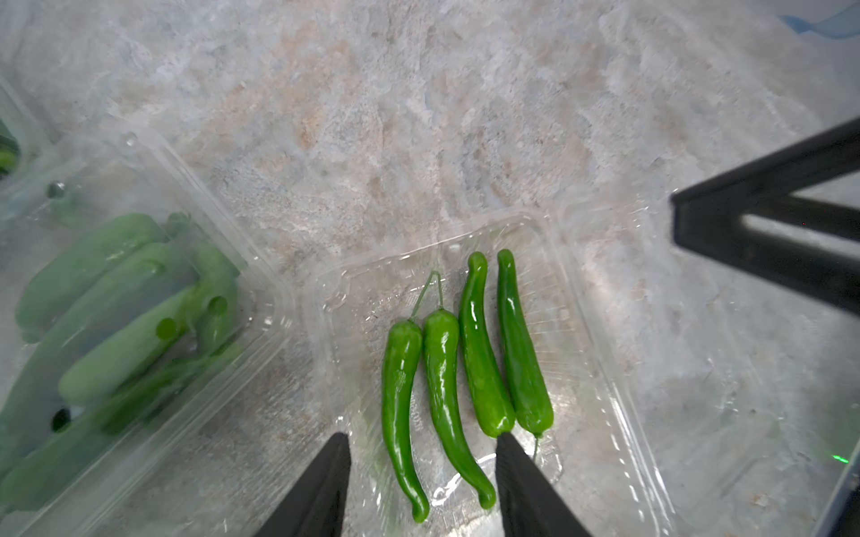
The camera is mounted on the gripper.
How much should the claw move across and up or down to aim at the container at (112, 174)? Answer in inches. Number only. Positive means right and down.
-7.9, -2.1

After a 6in push forward along its pointing axis, is the end effector still shy of the curved green pepper at (530, 396)? Yes or no?
No.

What left-right shift would put the TCP in line with the curved green pepper at (530, 396)? Answer in inches. Number only. Use signs: + is right.
2.4

Determine if the end effector, advanced 4in along its pointing direction, would still be short of the container at (112, 174). Yes or no?
Yes.

